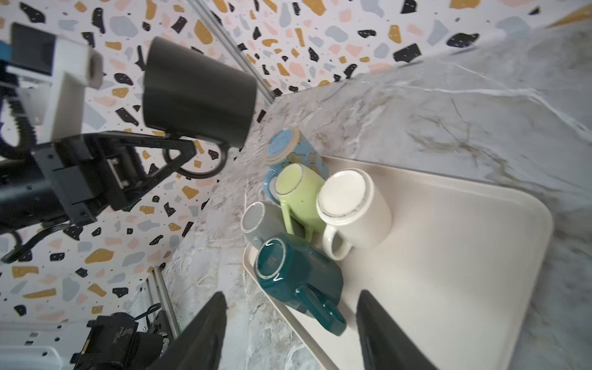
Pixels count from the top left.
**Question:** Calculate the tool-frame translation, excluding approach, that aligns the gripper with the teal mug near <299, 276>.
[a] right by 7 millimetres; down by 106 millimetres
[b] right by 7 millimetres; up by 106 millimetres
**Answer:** [a]

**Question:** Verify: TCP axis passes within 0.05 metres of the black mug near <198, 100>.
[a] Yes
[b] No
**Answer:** [b]

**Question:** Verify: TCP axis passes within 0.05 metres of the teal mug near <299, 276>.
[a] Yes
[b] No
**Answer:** [b]

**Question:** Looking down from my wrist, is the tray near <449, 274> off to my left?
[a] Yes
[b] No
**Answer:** [b]

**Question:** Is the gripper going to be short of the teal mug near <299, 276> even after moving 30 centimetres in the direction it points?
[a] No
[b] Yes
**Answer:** [a]

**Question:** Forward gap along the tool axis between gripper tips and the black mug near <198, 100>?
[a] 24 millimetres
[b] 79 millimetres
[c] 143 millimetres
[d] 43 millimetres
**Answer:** [c]

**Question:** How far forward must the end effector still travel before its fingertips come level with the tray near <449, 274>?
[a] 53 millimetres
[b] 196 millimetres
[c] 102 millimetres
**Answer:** [c]

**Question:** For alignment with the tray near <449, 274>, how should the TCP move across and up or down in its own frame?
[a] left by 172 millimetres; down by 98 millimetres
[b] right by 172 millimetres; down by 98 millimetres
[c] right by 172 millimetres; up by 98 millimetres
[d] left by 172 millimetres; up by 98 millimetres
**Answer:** [b]

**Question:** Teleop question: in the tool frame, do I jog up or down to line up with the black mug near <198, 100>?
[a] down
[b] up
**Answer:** [b]

